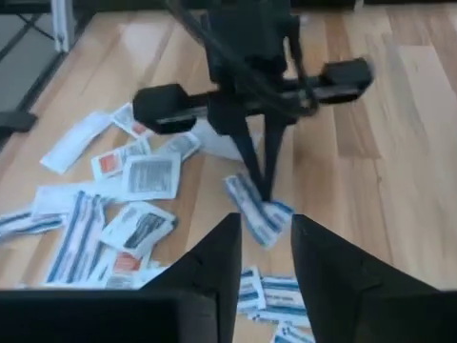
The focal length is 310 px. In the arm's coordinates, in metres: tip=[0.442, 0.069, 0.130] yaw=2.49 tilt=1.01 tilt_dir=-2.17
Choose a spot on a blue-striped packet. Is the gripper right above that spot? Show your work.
Blue-striped packet: at (250, 300)
Spot straight below the gripper: (267, 318)
Gap right in the image ~ -0.012 m
Gap up in the image ~ 0.012 m
Image right, in the arm's axes = (cos(yaw), sin(yaw)) = (cos(2.49), sin(2.49)) = (-0.795, 0.606)
Image up, in the arm's axes = (-sin(yaw), cos(yaw)) = (-0.606, -0.795)
Move = gap right * image right + gap up * image up = -0.012 * (-0.795, 0.606) + 0.012 * (-0.606, -0.795) = (0.002, -0.017) m
New position = tip + move = (0.442, 0.069) + (0.002, -0.017) = (0.444, 0.052) m
Length of the move = sqrt(0.002**2 + (-0.017)**2) = 0.017 m
Lined up (within 0.02 m)? 0.017 < 0.02, so yes
